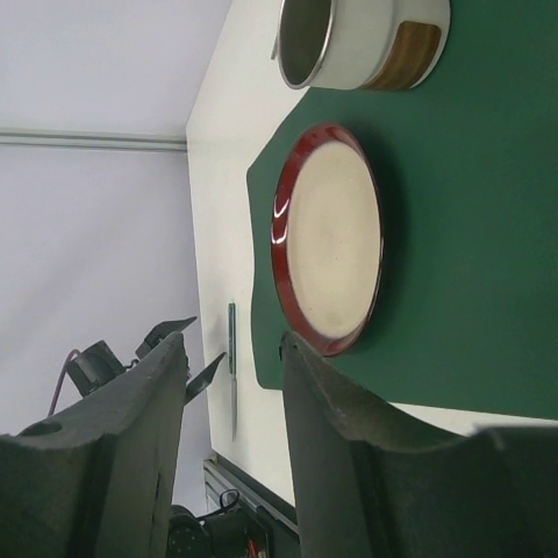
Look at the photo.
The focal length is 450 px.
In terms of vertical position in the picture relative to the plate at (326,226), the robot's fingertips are further down.
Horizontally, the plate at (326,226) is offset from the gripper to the right.
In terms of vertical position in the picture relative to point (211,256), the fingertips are further down.
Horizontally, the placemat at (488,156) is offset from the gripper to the right.
